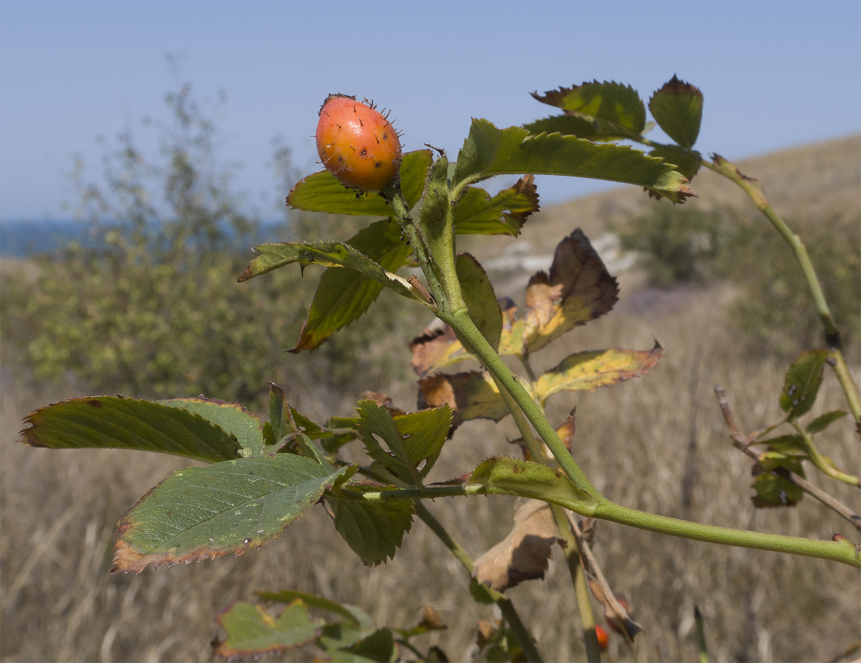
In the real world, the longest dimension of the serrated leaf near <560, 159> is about 33 millimeters.
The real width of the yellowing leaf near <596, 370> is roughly 8 millimeters.
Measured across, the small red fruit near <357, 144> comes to 11 millimeters.
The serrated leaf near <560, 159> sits 133 millimeters from the camera.
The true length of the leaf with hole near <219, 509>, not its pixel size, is 32 millimeters.
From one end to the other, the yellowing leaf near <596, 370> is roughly 27 millimeters.
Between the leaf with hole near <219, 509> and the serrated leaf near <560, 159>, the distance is 68 millimeters.
